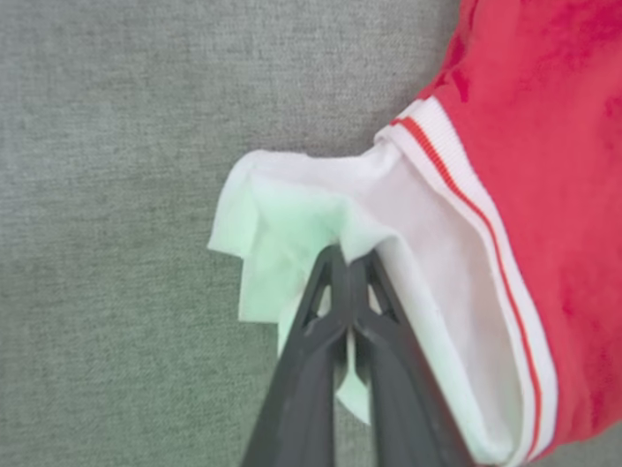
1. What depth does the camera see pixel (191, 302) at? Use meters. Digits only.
0.136
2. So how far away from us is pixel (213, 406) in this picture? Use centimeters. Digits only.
14.0
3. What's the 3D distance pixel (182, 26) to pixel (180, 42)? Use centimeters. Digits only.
0.5
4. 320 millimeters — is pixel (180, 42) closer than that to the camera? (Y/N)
Y
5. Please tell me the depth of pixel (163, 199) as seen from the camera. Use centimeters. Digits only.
13.3
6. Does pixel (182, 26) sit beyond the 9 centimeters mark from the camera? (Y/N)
Y
